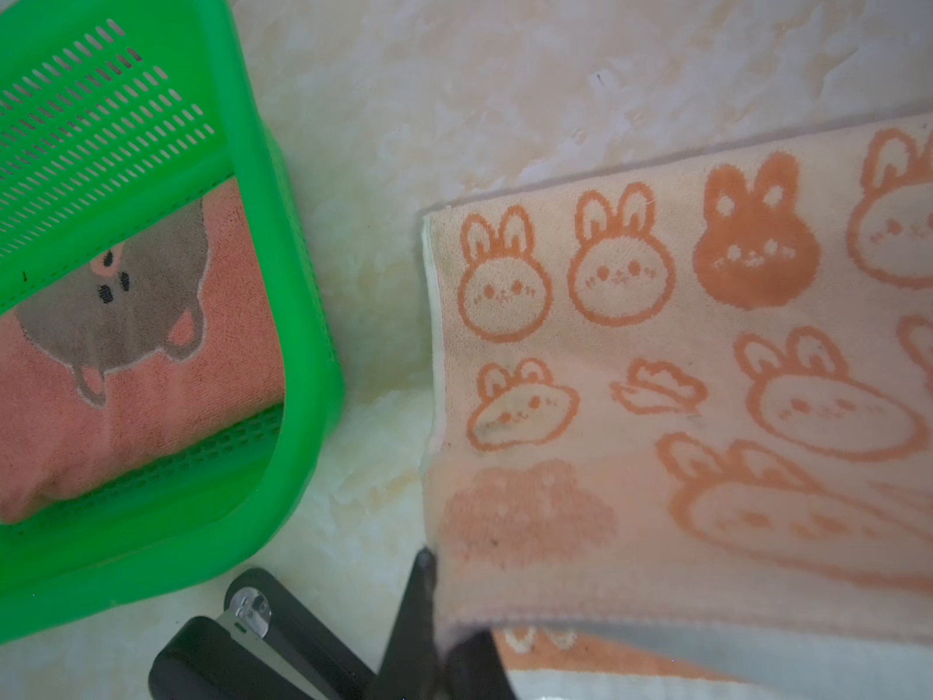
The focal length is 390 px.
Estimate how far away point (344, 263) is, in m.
0.244
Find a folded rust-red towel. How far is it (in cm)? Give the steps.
Pixel: (124, 389)
Edges: (77, 270), (167, 454)
Apparent size = √((167 − 77)² + (454 − 270)²) = 205 px
True size ≈ 13.5 cm
Distance = focal length × true size / apparent size = 390 × 13.5 / 205 = 25.7 cm
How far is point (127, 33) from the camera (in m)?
0.199
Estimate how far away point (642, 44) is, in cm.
21.1
